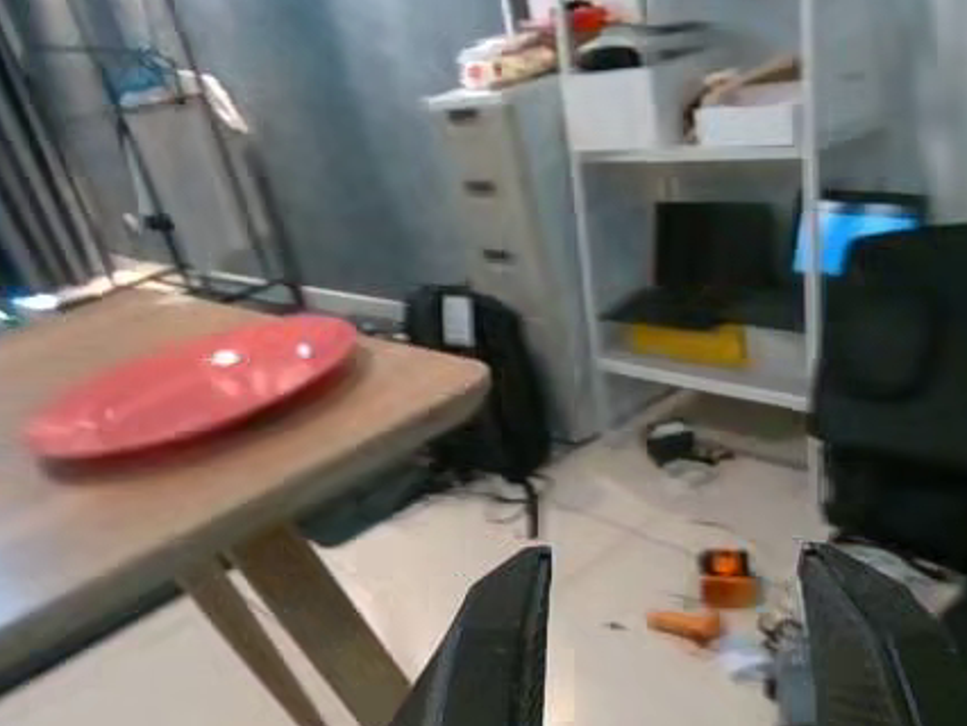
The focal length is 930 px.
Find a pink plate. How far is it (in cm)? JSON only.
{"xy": [191, 382], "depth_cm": 62.2}
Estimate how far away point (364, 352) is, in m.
0.614
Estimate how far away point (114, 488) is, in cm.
49.6
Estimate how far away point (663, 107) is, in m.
1.485
